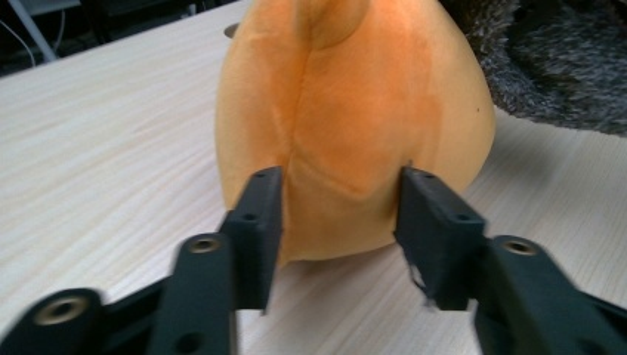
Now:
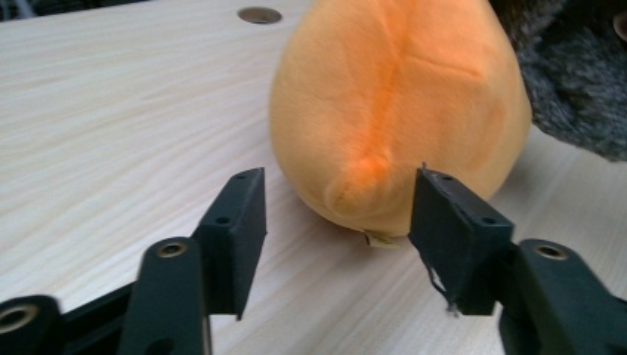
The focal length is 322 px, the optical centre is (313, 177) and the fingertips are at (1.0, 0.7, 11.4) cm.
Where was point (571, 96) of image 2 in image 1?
[559, 82]
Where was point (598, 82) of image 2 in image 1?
[584, 64]
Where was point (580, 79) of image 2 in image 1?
[565, 63]
